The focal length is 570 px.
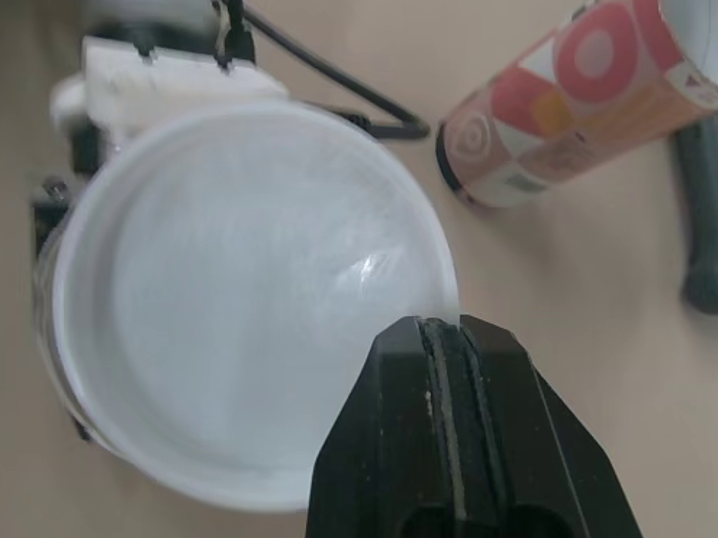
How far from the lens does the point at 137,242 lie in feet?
0.343

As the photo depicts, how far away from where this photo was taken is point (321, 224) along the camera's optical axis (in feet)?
0.369

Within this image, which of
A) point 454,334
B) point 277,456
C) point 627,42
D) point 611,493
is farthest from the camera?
point 627,42

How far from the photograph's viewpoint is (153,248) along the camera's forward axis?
0.347 feet

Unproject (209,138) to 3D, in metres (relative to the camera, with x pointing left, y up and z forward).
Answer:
(0.027, 0.023, 0.104)

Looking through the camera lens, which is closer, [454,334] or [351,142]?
[454,334]

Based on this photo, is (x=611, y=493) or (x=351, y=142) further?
(x=351, y=142)

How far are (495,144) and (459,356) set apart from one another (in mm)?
224

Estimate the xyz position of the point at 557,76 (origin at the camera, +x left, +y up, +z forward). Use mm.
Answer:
(-83, 81, 236)

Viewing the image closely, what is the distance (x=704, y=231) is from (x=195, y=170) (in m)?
0.390

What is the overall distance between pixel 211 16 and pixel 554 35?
5.51 inches

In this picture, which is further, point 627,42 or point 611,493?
point 627,42

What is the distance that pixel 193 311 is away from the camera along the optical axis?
108mm

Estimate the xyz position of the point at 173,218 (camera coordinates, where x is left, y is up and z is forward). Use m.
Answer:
(0.034, 0.009, 0.107)

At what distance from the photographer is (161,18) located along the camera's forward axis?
0.193 meters

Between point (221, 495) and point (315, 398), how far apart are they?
0.079 ft

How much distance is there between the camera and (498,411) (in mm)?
64

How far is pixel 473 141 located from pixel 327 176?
0.643 feet

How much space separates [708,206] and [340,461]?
1.354ft

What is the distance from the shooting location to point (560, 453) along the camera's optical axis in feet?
0.200

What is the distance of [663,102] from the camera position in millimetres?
216

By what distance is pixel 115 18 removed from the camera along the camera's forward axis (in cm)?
18.9

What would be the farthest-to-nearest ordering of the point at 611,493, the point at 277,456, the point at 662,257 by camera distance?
the point at 662,257
the point at 277,456
the point at 611,493
